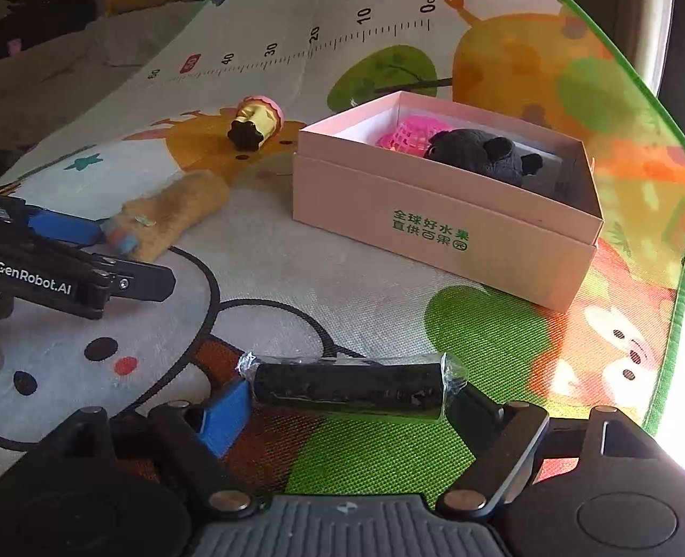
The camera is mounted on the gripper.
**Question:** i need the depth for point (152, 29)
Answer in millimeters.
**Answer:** roughly 1415 mm

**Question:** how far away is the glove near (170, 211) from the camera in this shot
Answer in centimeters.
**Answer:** roughly 25.9 cm

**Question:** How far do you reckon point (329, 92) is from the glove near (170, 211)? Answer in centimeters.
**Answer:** roughly 37.8 cm

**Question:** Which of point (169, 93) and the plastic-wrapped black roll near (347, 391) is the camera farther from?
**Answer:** point (169, 93)

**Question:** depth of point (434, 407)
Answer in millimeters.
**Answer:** roughly 119 mm

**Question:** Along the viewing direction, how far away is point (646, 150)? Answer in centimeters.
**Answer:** roughly 34.4 cm

